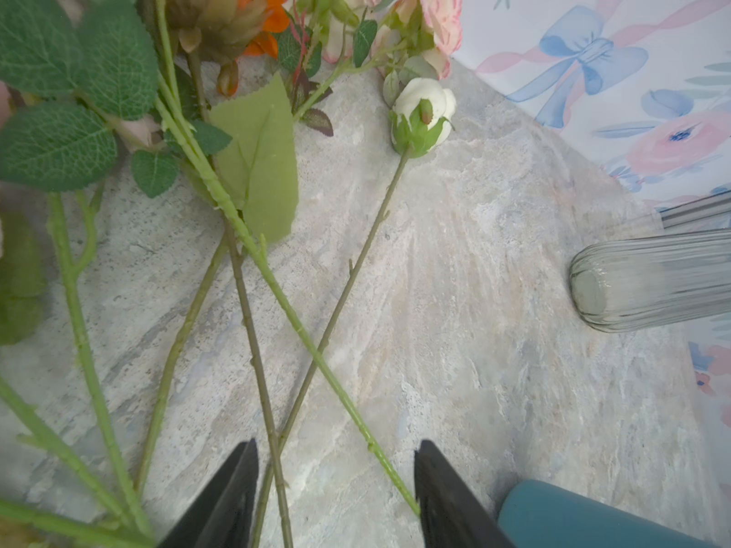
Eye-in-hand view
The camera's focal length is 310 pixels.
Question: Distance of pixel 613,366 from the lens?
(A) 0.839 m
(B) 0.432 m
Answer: (B) 0.432 m

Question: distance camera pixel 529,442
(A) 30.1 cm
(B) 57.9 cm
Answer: (A) 30.1 cm

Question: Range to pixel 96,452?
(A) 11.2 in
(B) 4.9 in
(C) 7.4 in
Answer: (B) 4.9 in

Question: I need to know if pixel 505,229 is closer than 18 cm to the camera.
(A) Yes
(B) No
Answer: (B) No

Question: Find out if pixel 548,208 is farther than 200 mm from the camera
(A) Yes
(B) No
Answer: (A) Yes

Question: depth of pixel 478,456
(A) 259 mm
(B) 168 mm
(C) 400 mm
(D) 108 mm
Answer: (A) 259 mm

